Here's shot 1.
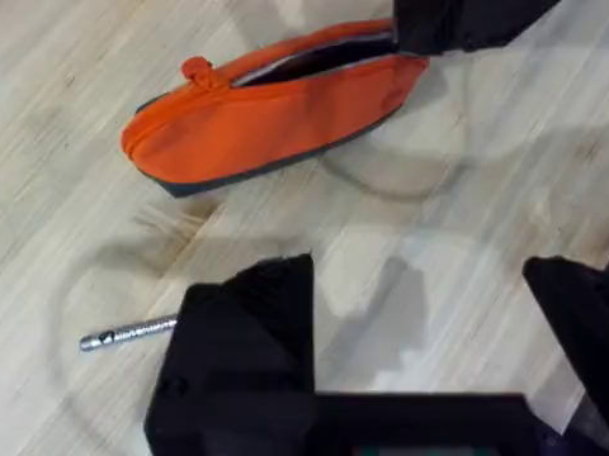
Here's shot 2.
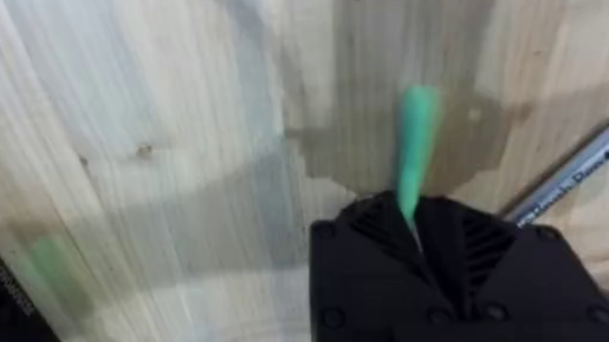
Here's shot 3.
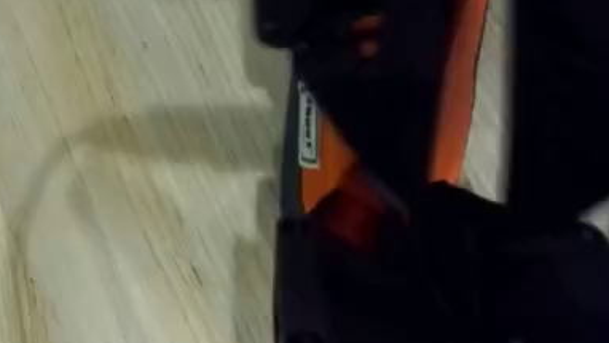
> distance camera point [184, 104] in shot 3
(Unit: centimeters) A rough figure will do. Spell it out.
twenty-nine centimetres
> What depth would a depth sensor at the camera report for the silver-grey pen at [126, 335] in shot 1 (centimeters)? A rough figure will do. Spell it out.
thirty-four centimetres
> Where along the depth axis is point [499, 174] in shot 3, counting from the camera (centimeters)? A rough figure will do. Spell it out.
thirty centimetres
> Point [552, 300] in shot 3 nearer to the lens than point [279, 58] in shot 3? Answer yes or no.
yes
